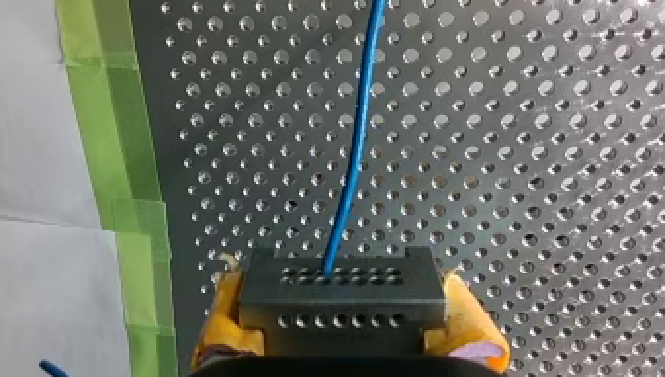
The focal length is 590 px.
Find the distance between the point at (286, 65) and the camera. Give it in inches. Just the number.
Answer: 14.7
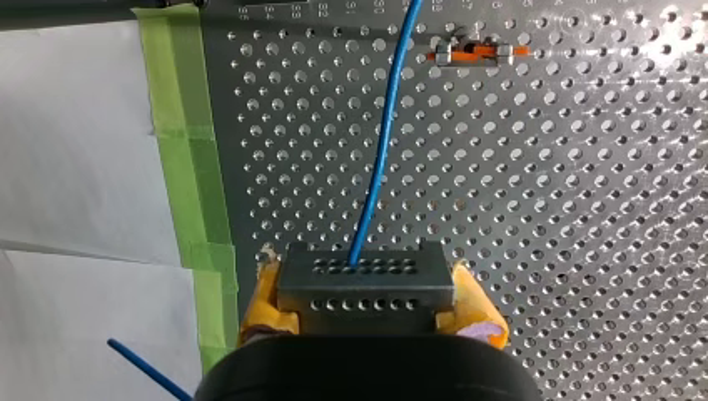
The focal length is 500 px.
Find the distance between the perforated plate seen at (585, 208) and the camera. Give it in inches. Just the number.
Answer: 14.8
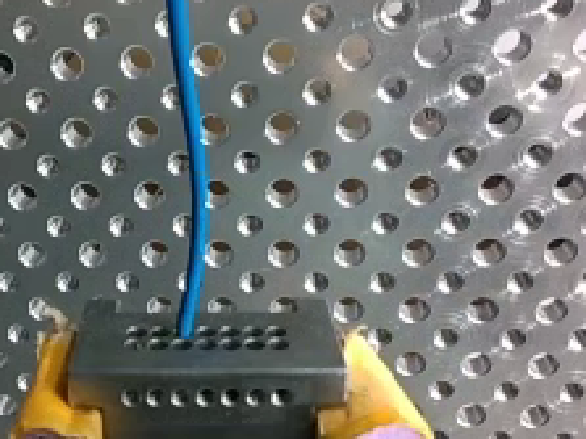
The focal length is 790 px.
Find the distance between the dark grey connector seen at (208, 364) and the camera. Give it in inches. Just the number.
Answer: 4.6
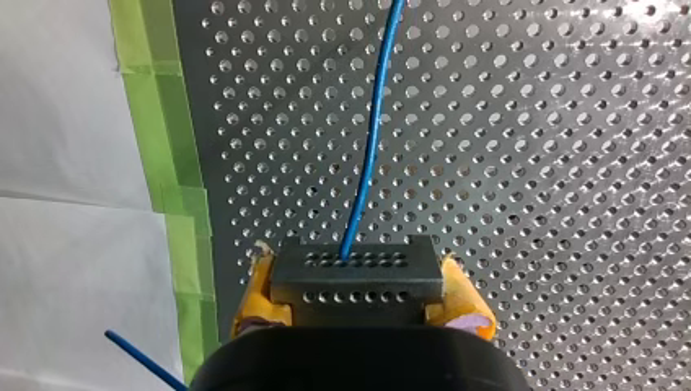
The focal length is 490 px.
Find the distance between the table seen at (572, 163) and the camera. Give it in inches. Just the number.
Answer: 14.3
